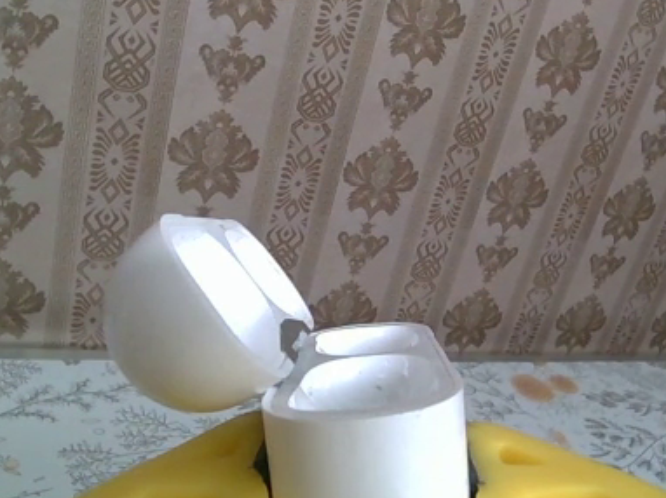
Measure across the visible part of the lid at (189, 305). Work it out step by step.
Actual span ≈ 2.2 cm
Edges: (135, 242), (264, 393)
Apparent span = √((264 − 135)² + (393 − 242)²) = 199 px
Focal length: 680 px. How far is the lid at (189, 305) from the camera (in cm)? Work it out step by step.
Distance from the camera = focal length × actual span / apparent span = 680 × 2.2 / 199 = 7.5 cm
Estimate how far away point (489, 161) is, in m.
0.607
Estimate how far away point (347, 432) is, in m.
0.066
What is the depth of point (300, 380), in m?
0.081
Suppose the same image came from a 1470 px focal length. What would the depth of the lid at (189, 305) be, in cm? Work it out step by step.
Distance from the camera = focal length × actual span / apparent span = 1470 × 2.2 / 199 = 16.3 cm
